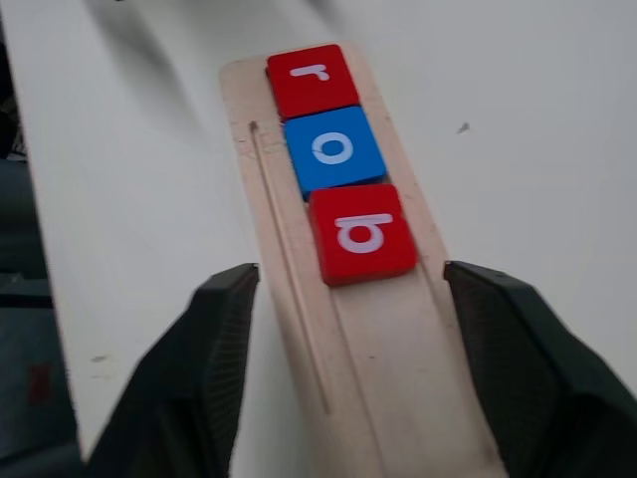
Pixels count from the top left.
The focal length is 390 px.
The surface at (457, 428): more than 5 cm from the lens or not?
Yes.

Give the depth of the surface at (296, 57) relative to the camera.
15.1 cm.

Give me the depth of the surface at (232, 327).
7.6 cm.

